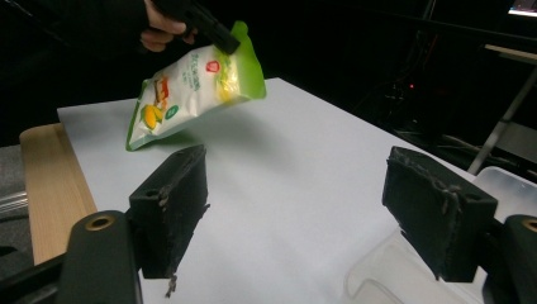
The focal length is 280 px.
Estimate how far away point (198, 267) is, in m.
0.257
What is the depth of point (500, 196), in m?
0.292
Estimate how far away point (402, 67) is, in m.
1.919
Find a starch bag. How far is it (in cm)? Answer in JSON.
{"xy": [213, 79], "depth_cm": 38.8}
